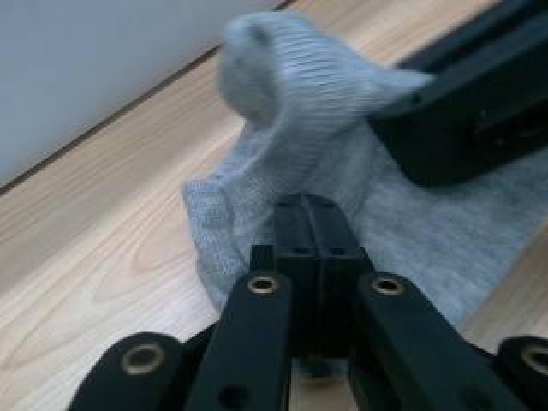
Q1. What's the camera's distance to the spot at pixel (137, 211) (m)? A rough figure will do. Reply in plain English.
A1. The camera is 0.14 metres from the spot at pixel (137, 211).

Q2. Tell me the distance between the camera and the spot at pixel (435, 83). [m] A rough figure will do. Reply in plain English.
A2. About 0.08 metres from the camera.

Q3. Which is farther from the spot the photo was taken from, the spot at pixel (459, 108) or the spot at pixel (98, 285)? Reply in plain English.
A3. The spot at pixel (98, 285) is further.

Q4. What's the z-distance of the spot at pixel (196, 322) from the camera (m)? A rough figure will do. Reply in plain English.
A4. About 0.11 metres.

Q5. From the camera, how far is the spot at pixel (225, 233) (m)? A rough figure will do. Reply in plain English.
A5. Roughly 0.10 metres from the viewpoint.

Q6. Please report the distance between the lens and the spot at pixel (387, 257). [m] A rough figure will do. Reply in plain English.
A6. It's 0.09 metres away.

